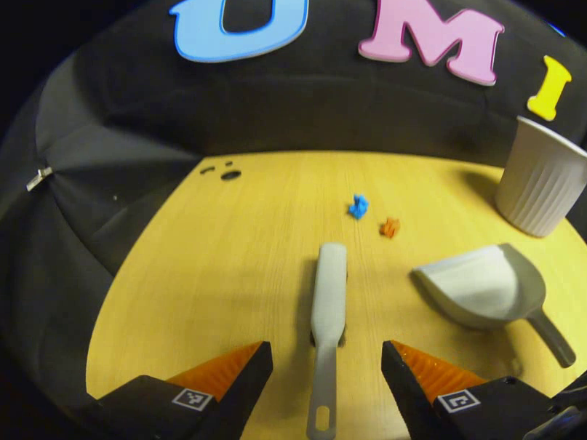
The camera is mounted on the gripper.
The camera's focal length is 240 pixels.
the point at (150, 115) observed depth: 0.514 m
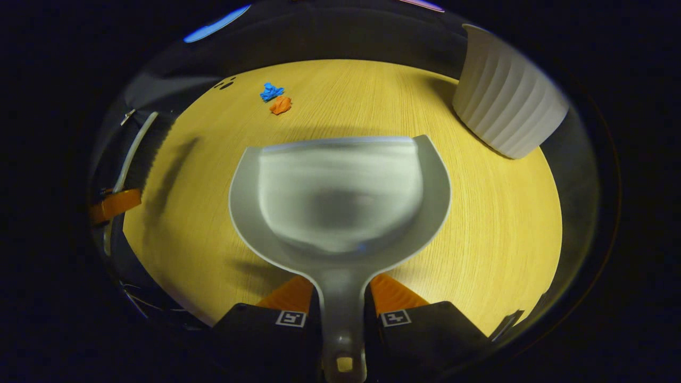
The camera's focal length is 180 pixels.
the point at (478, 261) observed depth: 0.126 m
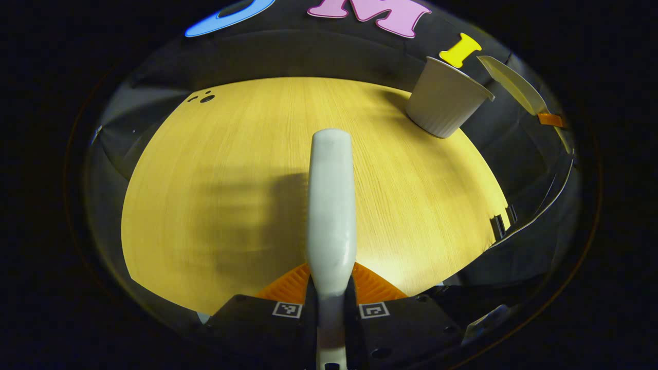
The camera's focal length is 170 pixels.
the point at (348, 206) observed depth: 0.116 m
